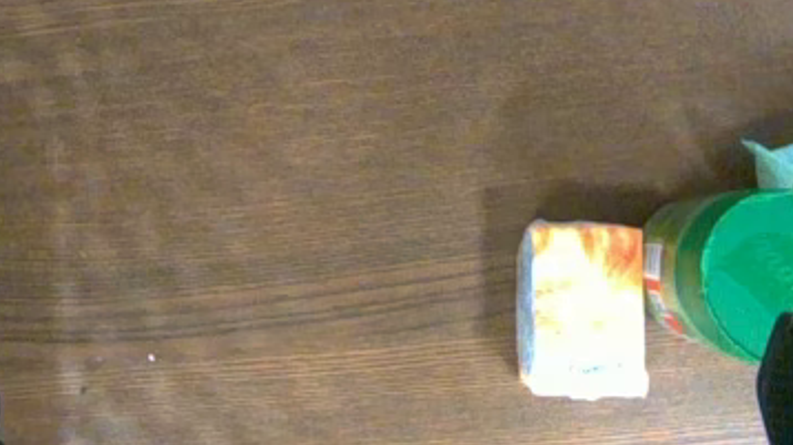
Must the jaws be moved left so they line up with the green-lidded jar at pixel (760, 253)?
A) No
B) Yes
A) No

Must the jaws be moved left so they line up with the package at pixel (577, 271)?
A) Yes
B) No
B) No

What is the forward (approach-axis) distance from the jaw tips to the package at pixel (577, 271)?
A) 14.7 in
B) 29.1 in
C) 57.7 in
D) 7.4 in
D) 7.4 in

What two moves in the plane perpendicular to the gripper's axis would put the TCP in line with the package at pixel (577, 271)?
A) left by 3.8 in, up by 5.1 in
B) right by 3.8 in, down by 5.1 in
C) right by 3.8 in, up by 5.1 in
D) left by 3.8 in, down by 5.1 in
B) right by 3.8 in, down by 5.1 in

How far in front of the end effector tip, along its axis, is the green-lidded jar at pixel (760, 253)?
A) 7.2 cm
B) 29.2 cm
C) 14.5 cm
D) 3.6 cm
C) 14.5 cm

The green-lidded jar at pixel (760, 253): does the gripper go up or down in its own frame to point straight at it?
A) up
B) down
B) down

